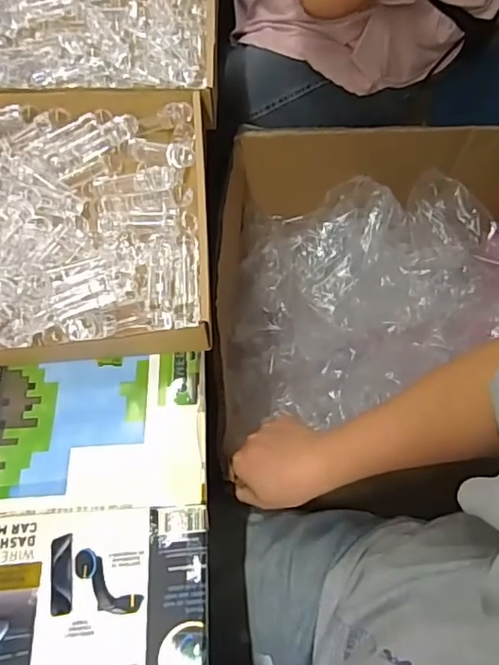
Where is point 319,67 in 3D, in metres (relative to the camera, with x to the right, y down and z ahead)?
(0.110, -0.405, 0.811)

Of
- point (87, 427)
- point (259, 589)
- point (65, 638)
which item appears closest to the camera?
point (65, 638)

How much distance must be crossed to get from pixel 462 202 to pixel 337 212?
0.624 feet

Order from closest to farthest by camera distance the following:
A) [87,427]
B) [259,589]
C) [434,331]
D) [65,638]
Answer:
[65,638], [87,427], [259,589], [434,331]

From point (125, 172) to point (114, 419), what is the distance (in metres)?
0.257

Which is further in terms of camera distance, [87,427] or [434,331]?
[434,331]

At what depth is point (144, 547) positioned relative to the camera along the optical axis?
0.425 meters

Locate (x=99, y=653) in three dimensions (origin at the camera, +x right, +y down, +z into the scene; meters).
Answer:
(-0.100, 0.218, 0.396)

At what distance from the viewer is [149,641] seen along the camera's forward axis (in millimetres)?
398

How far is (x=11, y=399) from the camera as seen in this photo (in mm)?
474

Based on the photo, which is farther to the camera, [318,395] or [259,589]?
[318,395]

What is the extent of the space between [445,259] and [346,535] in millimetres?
465

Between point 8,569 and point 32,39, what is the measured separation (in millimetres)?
548

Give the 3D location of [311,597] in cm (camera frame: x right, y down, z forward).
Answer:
(6.0, 24.4, 51.9)

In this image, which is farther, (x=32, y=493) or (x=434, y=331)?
(x=434, y=331)

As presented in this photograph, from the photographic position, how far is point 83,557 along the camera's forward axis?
1.387 feet

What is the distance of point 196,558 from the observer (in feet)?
1.382

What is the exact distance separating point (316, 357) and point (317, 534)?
0.984 ft

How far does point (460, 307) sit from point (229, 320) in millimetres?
349

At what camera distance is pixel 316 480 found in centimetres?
49.5

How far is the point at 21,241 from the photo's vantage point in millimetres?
484

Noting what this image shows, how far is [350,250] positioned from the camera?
81.0 centimetres

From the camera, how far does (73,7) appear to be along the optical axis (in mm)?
632
